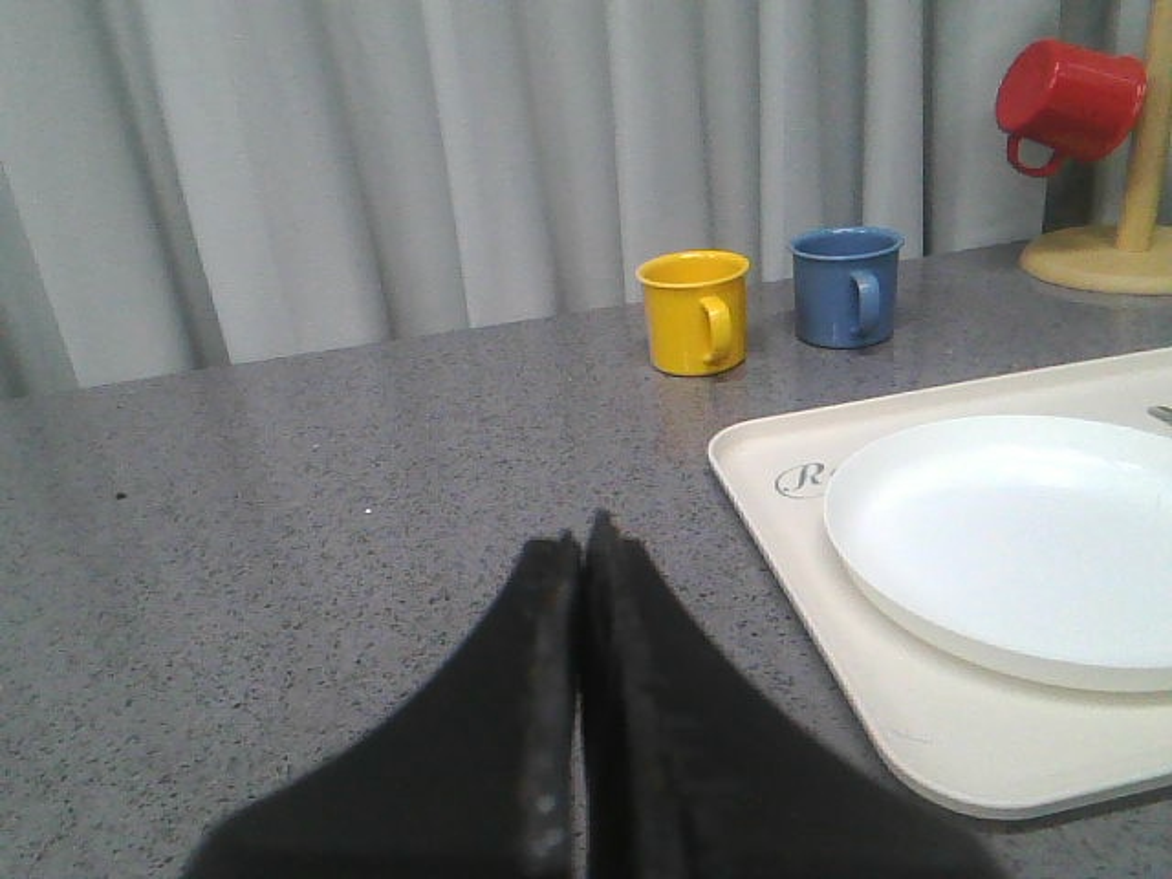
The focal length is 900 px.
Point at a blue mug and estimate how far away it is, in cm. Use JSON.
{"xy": [845, 266], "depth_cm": 60.7}
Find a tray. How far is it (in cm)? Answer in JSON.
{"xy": [986, 742], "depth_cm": 30.6}
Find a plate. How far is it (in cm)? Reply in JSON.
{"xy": [1008, 535], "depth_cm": 40.9}
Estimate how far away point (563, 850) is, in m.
0.06
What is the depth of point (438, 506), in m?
0.50
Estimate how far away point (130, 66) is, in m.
0.67
